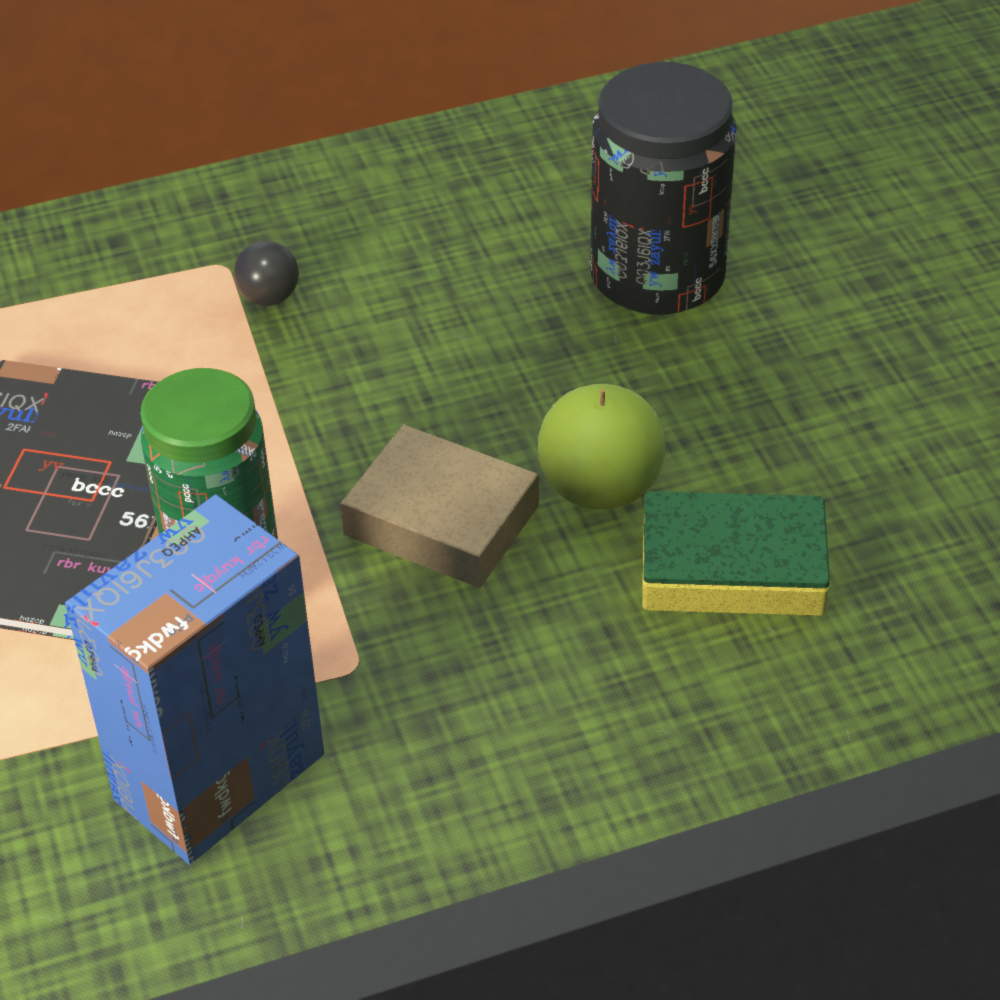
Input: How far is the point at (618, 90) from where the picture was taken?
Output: 1.27 meters
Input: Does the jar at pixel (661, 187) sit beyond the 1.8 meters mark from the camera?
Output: nope
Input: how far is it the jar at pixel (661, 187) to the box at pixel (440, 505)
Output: 0.23 meters
